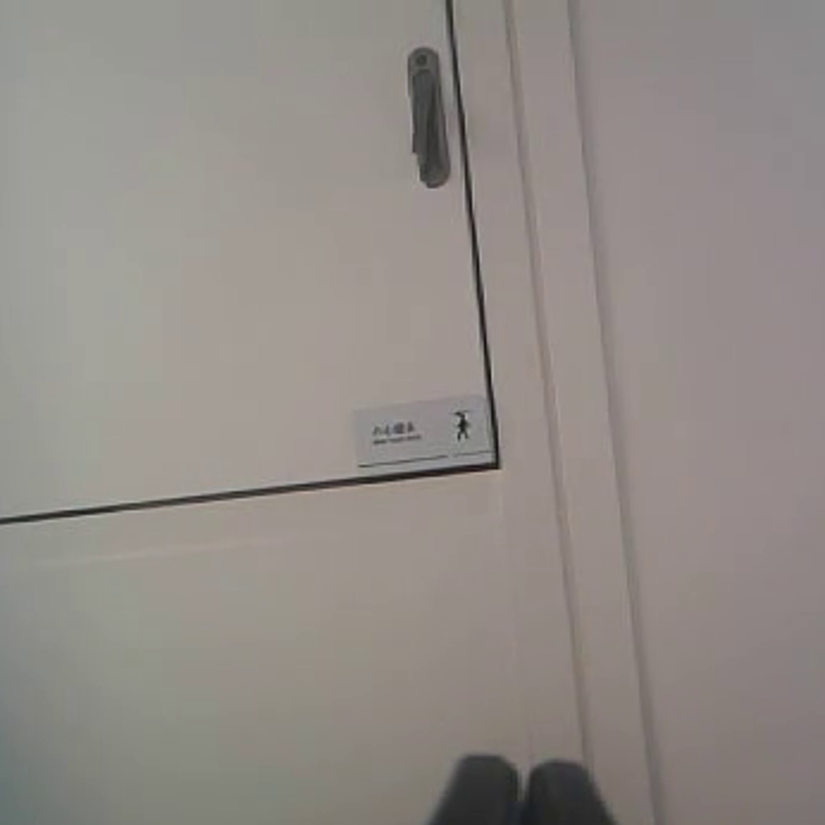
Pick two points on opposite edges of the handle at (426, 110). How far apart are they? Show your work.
Physical size ≈ 12.7 cm
Opposite edges: (420, 48), (435, 188)
Size in the image = √((435 - 420)² + (188 - 48)²) = 141 px
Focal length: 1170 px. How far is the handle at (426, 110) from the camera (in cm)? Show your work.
Depth = focal length · physical size / size in the image = 1170 · 12.7 / 141 = 105.4 cm
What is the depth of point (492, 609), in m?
1.116
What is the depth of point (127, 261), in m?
1.213
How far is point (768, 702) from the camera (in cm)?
103.4
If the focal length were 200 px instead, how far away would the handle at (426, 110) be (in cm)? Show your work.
Depth = focal length · physical size / size in the image = 200 · 12.7 / 141 = 18.0 cm
